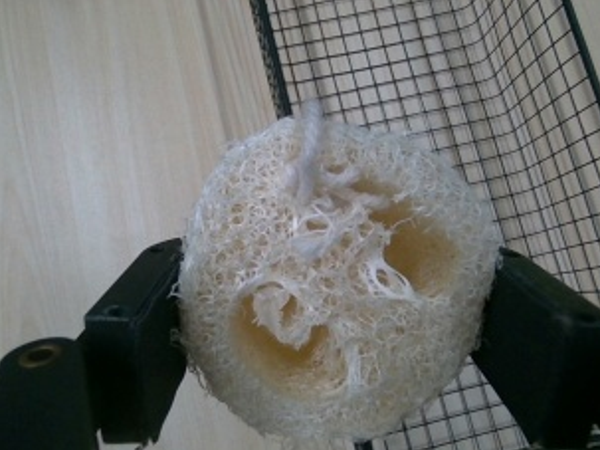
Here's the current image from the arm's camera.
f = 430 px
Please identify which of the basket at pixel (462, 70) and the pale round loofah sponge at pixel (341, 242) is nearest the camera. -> Should be the pale round loofah sponge.
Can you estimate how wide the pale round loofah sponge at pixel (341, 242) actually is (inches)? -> About 2.1 in, judging by the image.
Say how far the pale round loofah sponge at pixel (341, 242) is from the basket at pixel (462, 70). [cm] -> I get 26.3 cm.
